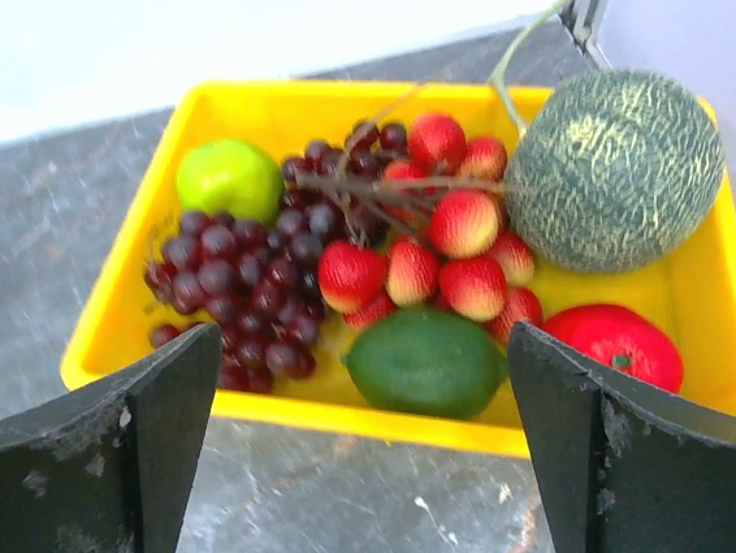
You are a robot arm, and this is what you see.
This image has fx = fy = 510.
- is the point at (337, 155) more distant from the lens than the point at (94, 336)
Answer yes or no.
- yes
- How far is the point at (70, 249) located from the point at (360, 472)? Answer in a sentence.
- The Euclidean distance from the point at (70, 249) to the point at (360, 472) measures 11 inches.
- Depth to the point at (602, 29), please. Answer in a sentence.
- Measured from the camera, the point at (602, 29) is 19 inches away.
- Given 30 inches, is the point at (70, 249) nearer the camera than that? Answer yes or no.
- yes
